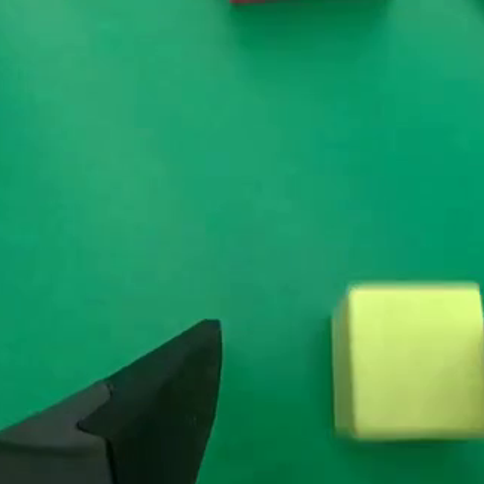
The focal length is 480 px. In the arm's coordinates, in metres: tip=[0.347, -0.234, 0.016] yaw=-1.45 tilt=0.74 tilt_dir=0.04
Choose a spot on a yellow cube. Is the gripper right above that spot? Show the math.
Yellow cube: at (413, 359)
Going straight down, the gripper lands at: (350, 336)
Gap right in the image: about 0.011 m
Gap up in the image: about -0.006 m
Image right, in the arm's axes = (cos(yaw), sin(yaw)) = (cos(-1.45), sin(-1.45)) = (0.121, -0.993)
Image up, in the arm's axes = (-sin(yaw), cos(yaw)) = (0.993, 0.121)
Move = gap right * image right + gap up * image up = 0.011 * (0.121, -0.993) + (-0.006) * (0.993, 0.121) = (-0.005, -0.012) m
New position = tip + move = (0.347, -0.234) + (-0.005, -0.012) = (0.342, -0.246) m
Distance to move = sqrt((-0.005)^2 + (-0.012)^2) = 0.013 m
Lined up (within 0.02 m)? 0.013 < 0.02, so yes
